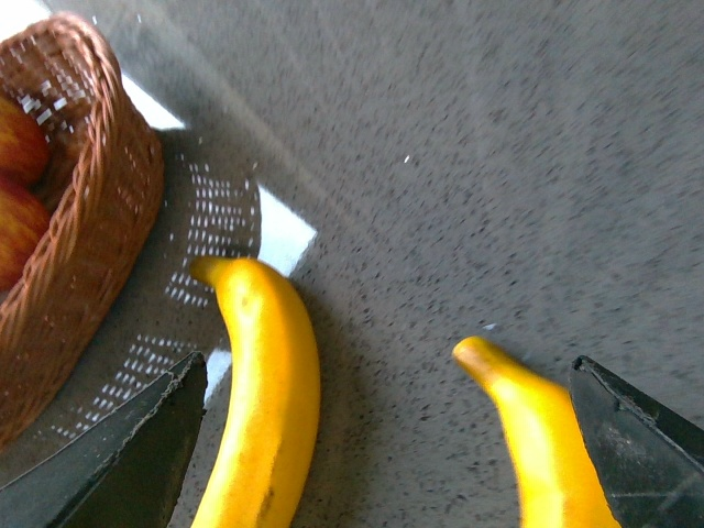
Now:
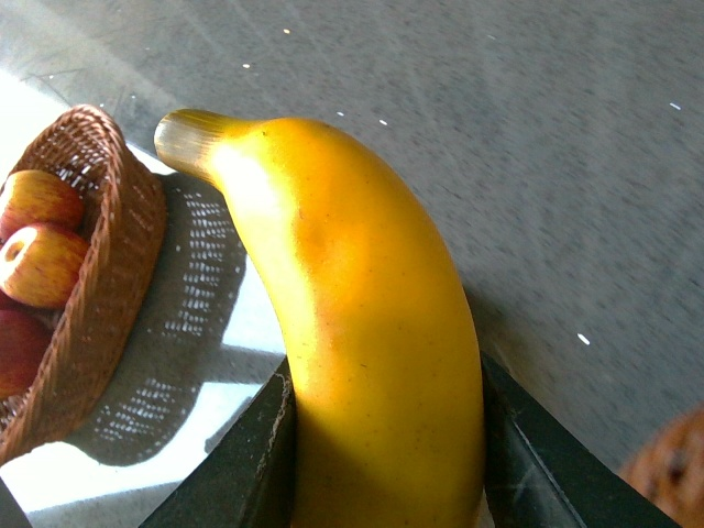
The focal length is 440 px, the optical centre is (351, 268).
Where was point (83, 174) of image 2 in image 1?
[55, 109]
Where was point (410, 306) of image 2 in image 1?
moved
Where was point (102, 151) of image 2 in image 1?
[87, 84]
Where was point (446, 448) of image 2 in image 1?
moved
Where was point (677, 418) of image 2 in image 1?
out of view
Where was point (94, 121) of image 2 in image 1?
[81, 42]
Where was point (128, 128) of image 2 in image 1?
[126, 59]
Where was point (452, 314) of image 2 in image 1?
moved
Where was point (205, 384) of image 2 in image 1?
hidden
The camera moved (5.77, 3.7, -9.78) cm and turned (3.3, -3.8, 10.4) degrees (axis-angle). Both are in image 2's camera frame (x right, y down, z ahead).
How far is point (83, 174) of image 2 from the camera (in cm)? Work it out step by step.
Same point in image 1: (55, 109)
Lens distortion: small
Without the rotation = (55, 109) rotated by (-3.3, 3.8, -10.4) degrees = (80, 193)
Parallax in y = 193 − 174 = 19 px
Pixels from centre = 193 − 268 = -75 px
Depth = (focal length × move down − pixels from centre × move ahead) / parallax = (440 × 3.7 − (-75) × (-9.78)) / 19 = (1628 − 733.5) / 19 = 894.5 / 19 = 47.1 cm
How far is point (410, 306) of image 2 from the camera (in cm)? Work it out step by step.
Same point in image 1: it moved, so can't triangulate
Depth ≈ 7.7 cm
